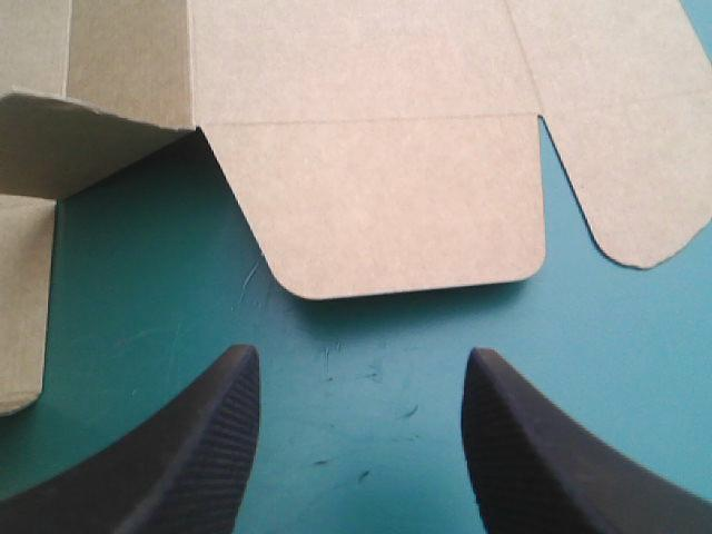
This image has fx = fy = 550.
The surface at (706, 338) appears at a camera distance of 25.1cm.
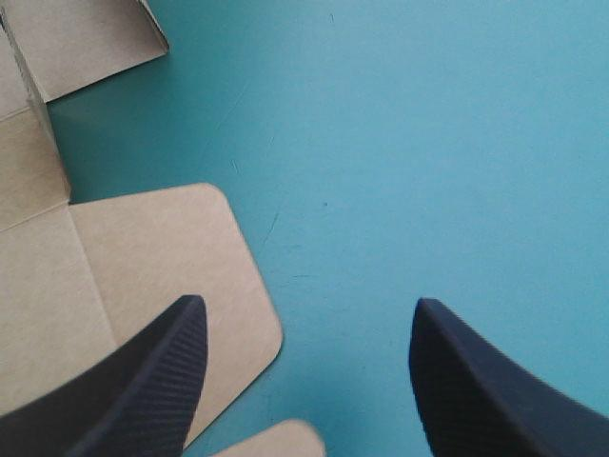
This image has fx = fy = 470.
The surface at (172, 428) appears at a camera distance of 9.6cm.
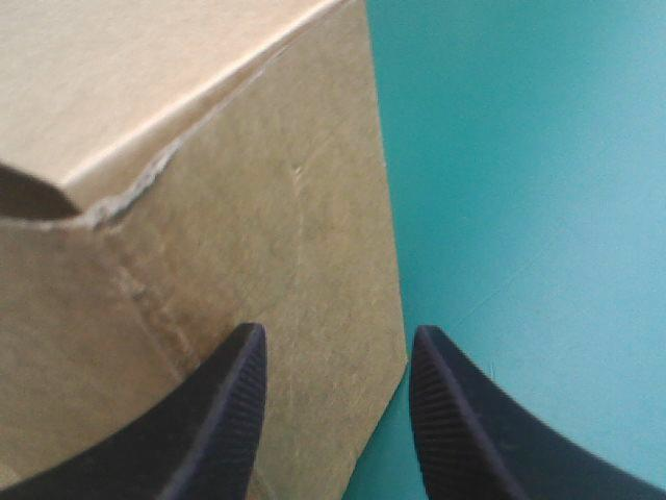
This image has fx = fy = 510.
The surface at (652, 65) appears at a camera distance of 30.6cm.
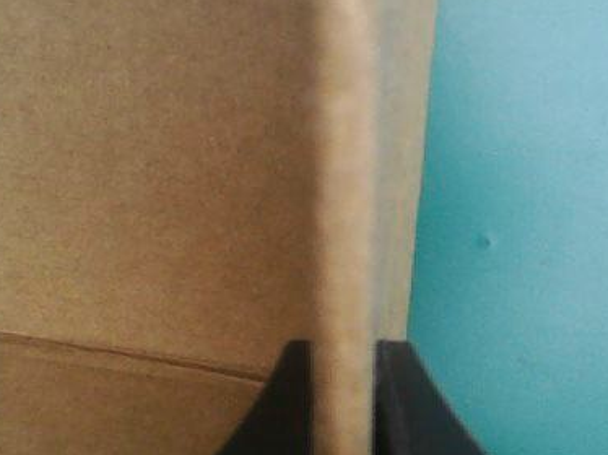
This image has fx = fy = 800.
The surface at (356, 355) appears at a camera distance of 10.4cm.
